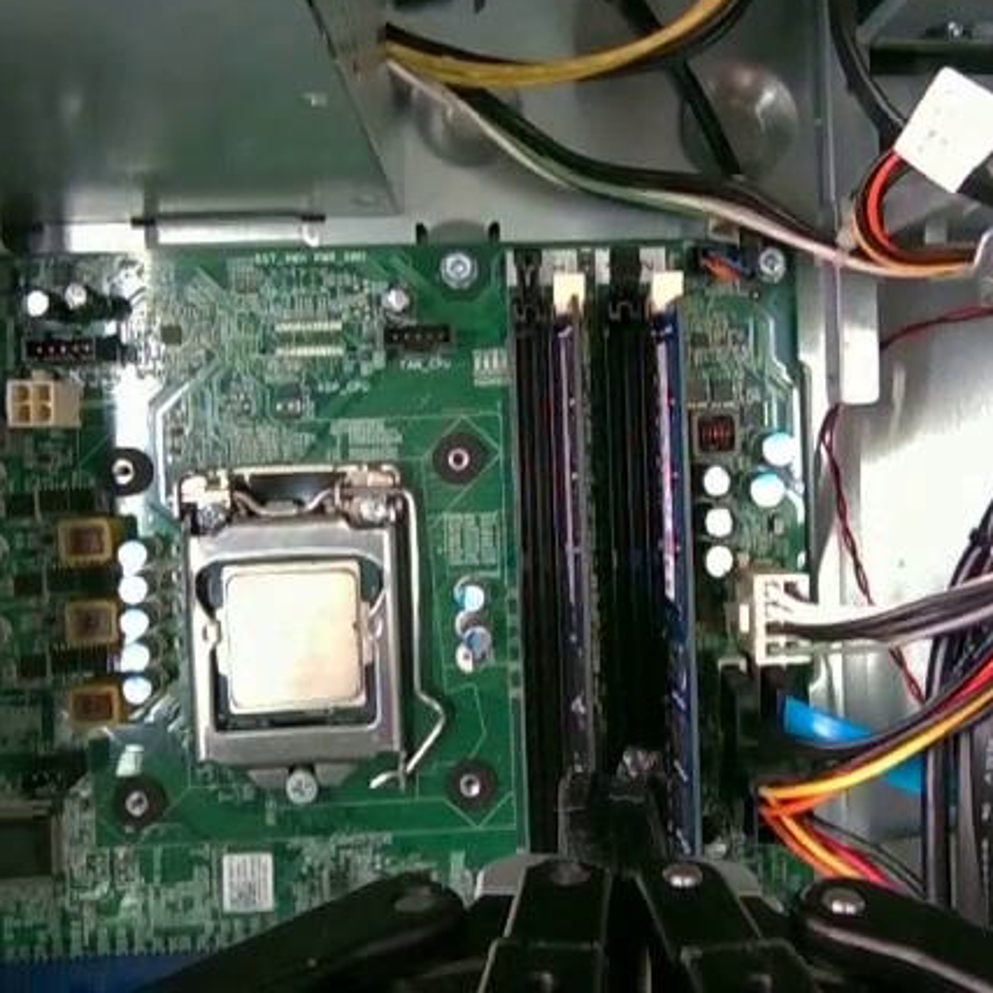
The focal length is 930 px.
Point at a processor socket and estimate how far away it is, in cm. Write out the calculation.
Position in the image: (294, 640)
Edges: (297, 469), (305, 764)
Size in pixels = √((305 − 297)² + (764 − 469)²) = 295 px
Actual size ≈ 6.6 cm
Depth = focal length × actual size ÷ size in pixels = 930 × 6.6 ÷ 295 = 20.8 cm
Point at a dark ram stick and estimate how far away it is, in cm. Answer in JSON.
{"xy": [645, 526], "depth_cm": 20.5}
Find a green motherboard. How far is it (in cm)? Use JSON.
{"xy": [275, 317], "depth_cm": 20.9}
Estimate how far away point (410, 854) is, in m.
0.211
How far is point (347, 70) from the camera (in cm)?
13.9
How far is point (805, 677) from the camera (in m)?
0.214
